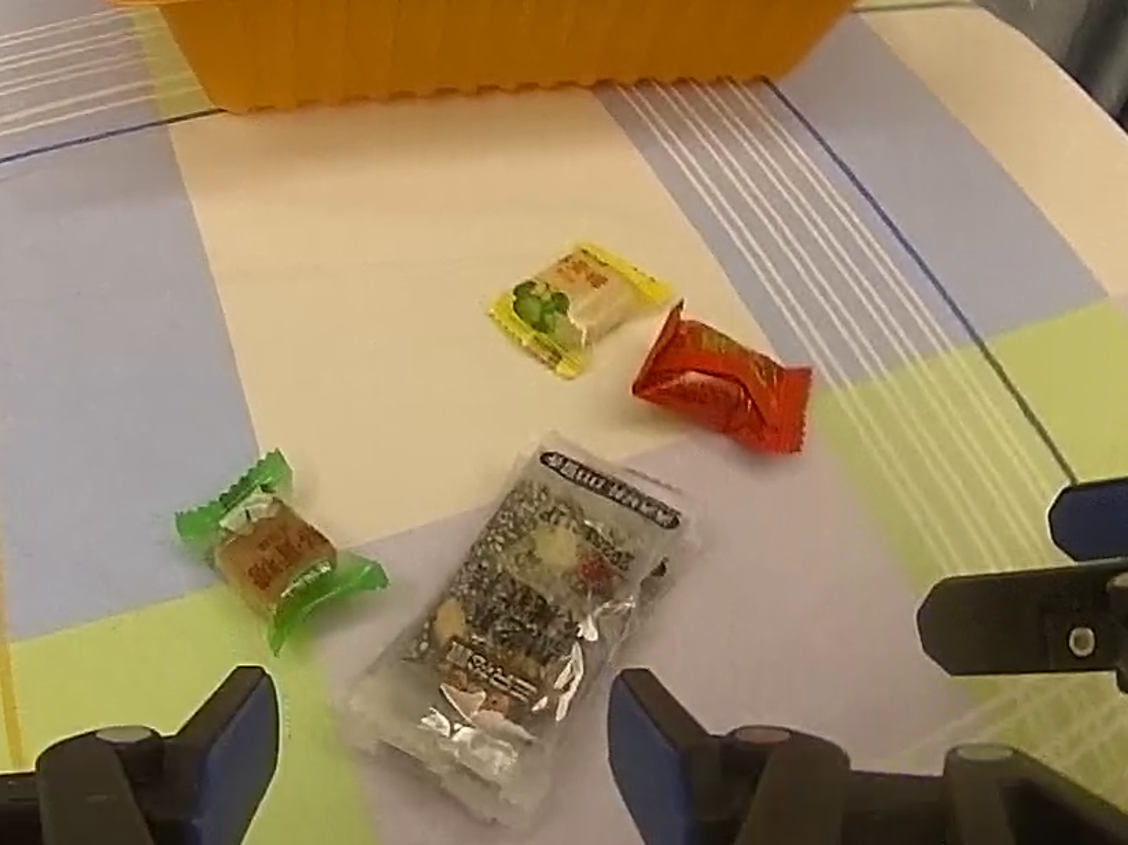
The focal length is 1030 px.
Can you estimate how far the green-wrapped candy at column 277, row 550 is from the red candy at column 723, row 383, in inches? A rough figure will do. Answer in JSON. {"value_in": 5}
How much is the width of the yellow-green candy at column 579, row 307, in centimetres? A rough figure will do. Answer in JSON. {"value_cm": 3}
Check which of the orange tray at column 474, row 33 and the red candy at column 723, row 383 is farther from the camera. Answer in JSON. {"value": "orange tray"}
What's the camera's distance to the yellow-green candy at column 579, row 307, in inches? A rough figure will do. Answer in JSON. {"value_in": 11}
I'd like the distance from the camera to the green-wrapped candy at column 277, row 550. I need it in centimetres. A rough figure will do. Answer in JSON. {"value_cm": 22}
